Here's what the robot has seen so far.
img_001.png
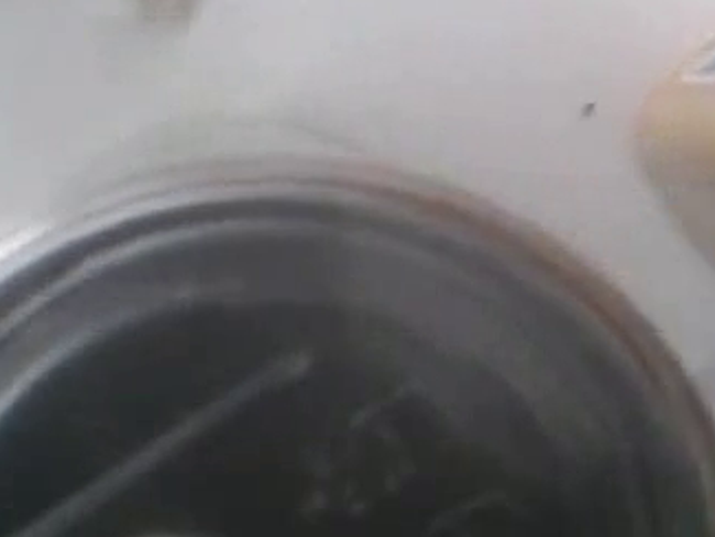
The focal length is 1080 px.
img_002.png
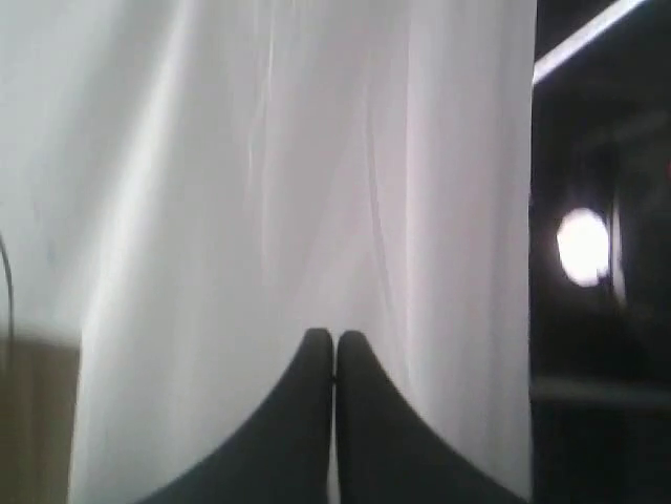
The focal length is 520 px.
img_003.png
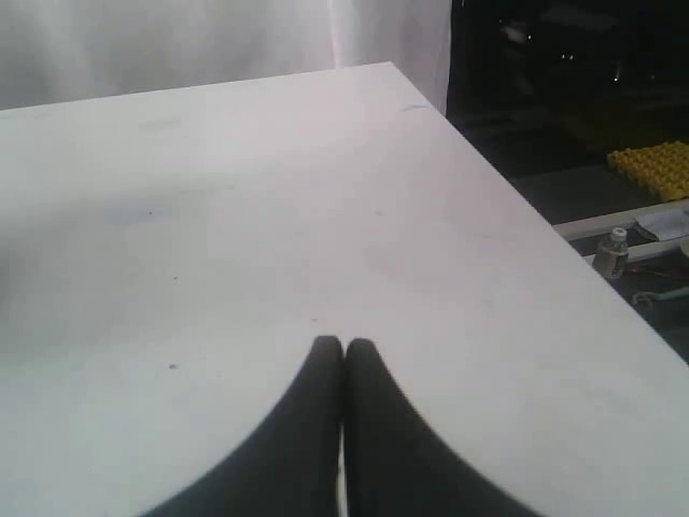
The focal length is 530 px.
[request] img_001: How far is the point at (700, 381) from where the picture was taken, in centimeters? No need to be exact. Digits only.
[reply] 23
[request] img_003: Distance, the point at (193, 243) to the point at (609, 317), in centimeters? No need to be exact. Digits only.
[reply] 30
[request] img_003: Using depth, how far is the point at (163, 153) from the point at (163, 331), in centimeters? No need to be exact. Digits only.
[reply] 27
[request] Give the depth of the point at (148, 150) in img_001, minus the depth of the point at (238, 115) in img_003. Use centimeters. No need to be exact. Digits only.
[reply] -40
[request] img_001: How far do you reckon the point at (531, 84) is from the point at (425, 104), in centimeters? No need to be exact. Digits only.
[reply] 2
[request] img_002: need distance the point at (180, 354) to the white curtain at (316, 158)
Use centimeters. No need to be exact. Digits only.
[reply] 28
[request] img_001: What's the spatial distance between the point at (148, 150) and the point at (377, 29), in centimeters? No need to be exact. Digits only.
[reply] 5
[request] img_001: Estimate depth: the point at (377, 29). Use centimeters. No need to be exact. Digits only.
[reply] 22
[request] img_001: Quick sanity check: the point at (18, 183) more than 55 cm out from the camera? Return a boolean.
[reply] False
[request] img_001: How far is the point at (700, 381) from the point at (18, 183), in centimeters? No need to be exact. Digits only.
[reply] 15
